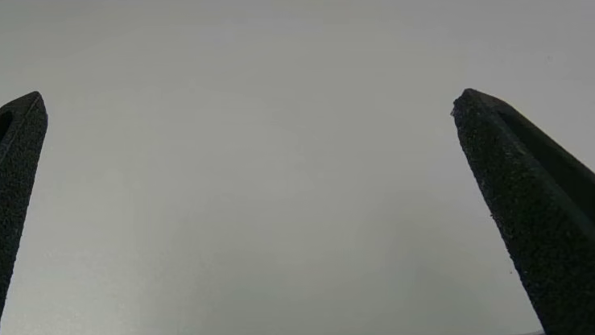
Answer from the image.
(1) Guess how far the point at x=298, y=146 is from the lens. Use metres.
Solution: 0.302
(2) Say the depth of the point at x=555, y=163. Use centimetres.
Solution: 10.3
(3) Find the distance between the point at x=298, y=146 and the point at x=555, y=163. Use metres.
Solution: 0.204
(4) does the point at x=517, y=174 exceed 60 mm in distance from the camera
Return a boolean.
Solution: true
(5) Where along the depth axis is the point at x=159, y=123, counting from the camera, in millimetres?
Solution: 309
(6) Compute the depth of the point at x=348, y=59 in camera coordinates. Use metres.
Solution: 0.365
